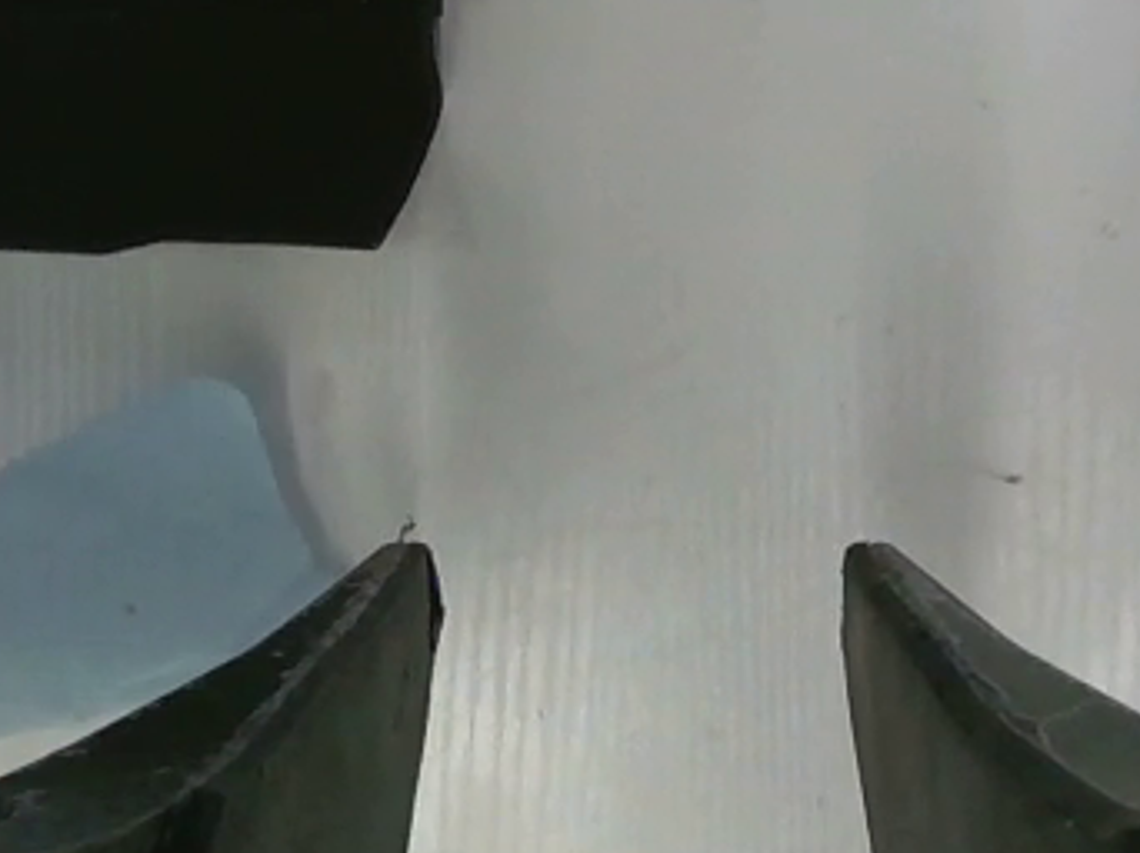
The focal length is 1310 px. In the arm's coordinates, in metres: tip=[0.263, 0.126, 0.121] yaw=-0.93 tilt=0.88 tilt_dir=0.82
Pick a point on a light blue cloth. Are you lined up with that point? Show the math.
Light blue cloth: pixel (125, 558)
Going straight down, the gripper lands at: (760, 490)
Gap right in the image ≈ -0.136 m
Gap up in the image ≈ -0.016 m
Image right, in the arm's axes = (cos(yaw), sin(yaw)) = (cos(-0.93), sin(-0.93)) = (0.598, -0.802)
Image up, in the arm's axes = (-sin(yaw), cos(yaw)) = (0.802, 0.598)
Move = gap right × image right + gap up × image up = -0.136 × (0.598, -0.802) + (-0.016) × (0.802, 0.598) = (-0.094, 0.100) m
New position = tip + move = (0.263, 0.126) + (-0.094, 0.100) = (0.169, 0.226) m
Distance to move = √((-0.094)² + 0.100²) = 0.137 m
Lined up (within 0.02 m)? 0.137 ≥ 0.02, so no
